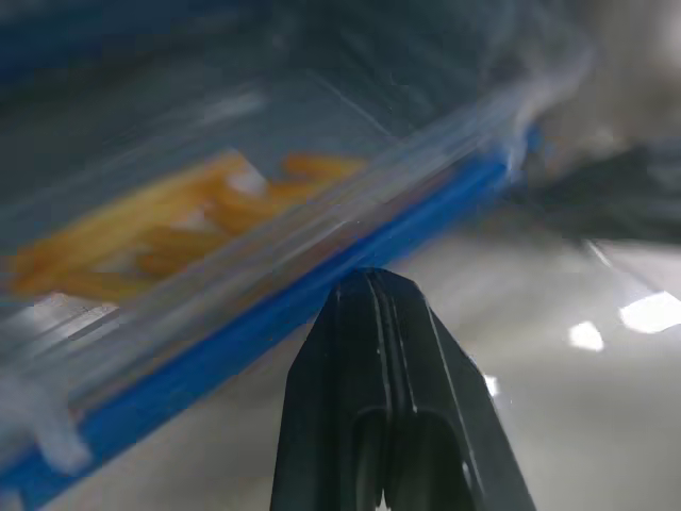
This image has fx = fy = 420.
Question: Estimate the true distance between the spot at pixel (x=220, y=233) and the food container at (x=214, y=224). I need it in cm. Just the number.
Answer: 0.5

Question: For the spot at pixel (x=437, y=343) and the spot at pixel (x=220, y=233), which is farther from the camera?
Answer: spot at pixel (x=220, y=233)

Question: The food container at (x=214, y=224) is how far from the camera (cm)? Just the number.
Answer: 14.3

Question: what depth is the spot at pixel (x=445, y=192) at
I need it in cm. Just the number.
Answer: 11.1

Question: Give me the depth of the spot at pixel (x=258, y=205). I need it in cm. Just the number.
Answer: 14.7

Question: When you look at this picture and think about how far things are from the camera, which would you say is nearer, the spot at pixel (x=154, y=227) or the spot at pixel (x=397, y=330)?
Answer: spot at pixel (x=397, y=330)

